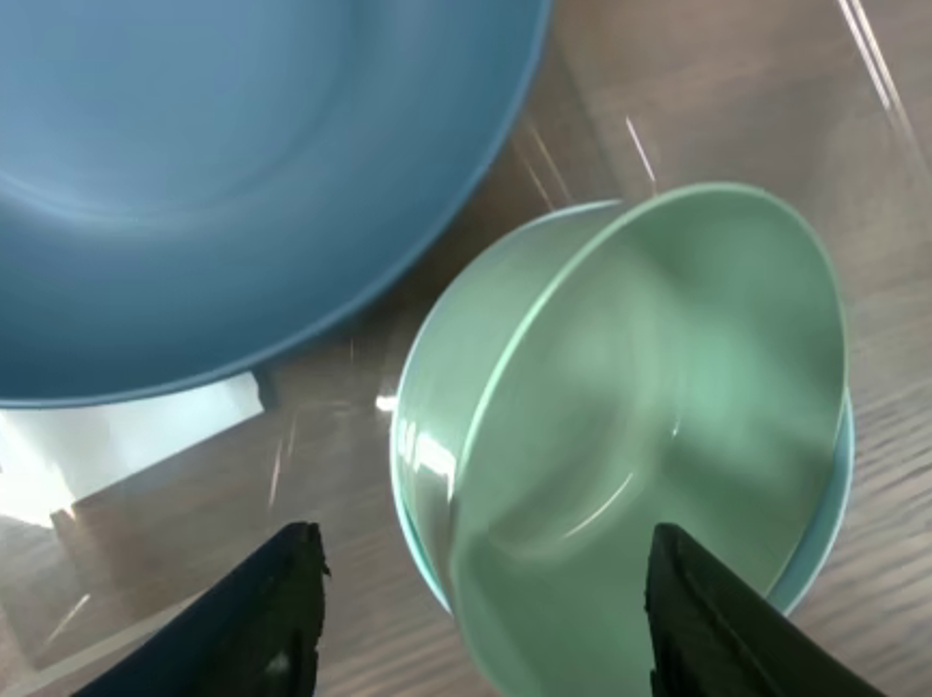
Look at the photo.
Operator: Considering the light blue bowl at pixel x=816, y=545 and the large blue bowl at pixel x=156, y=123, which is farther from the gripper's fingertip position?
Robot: large blue bowl
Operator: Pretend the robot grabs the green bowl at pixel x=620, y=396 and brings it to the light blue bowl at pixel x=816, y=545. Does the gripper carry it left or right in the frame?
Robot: right
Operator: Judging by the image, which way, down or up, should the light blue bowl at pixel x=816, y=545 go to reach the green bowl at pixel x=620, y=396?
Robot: up
